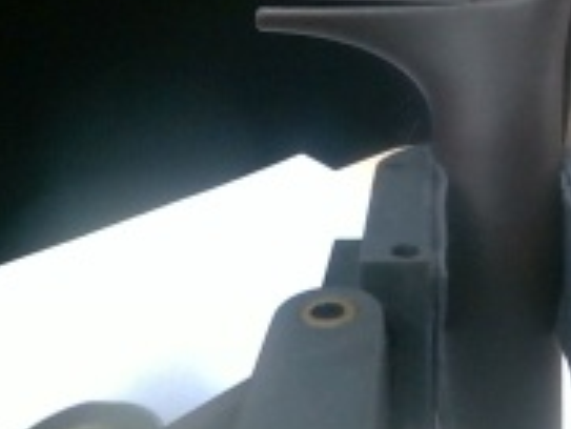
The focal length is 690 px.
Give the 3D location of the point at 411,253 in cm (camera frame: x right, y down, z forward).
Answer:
(1.4, 0.4, 7.5)

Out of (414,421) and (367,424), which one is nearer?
(367,424)

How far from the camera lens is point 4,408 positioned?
349 millimetres

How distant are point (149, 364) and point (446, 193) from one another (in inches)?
11.37

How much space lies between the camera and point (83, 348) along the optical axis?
1.242ft

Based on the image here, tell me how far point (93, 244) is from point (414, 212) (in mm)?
417

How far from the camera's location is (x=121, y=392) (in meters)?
0.340

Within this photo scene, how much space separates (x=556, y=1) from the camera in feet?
0.261

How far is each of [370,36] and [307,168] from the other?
431mm

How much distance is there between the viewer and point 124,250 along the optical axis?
46.3 centimetres

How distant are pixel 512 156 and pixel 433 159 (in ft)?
0.040

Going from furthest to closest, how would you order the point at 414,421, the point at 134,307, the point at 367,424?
the point at 134,307 > the point at 414,421 > the point at 367,424

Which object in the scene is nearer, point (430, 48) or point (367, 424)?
point (367, 424)

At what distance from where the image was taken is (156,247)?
45.8cm

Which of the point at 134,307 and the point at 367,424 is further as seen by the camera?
the point at 134,307

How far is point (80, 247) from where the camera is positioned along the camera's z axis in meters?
0.478

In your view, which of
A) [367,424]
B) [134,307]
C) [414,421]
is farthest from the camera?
[134,307]

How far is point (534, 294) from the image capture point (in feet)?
0.292

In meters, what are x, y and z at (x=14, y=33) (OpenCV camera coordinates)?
(-0.170, -0.118, 0.477)

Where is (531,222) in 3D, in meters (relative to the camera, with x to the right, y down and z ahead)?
(0.032, 0.001, 0.086)

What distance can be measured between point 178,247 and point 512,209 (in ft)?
1.241

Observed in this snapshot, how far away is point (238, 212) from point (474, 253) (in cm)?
39.4

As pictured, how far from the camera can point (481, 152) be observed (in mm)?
84
